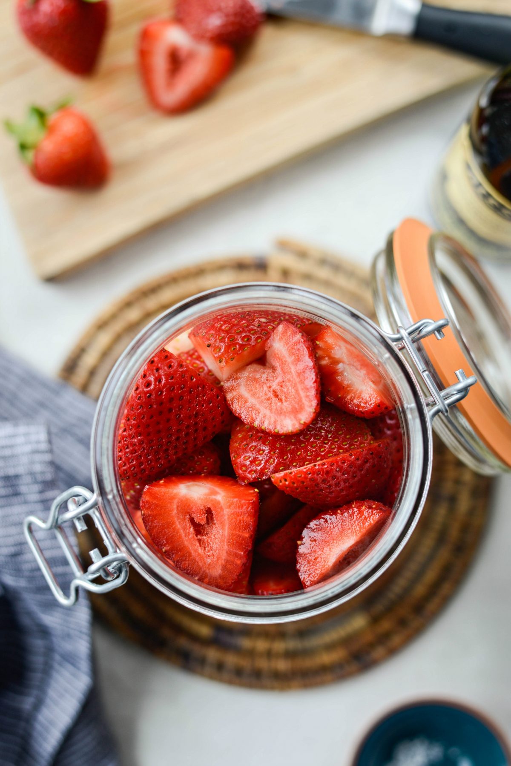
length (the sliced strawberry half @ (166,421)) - 43 millimeters
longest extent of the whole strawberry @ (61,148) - 47 millimeters
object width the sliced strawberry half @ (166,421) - 27 millimeters
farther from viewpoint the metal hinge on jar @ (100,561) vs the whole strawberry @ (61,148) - the whole strawberry
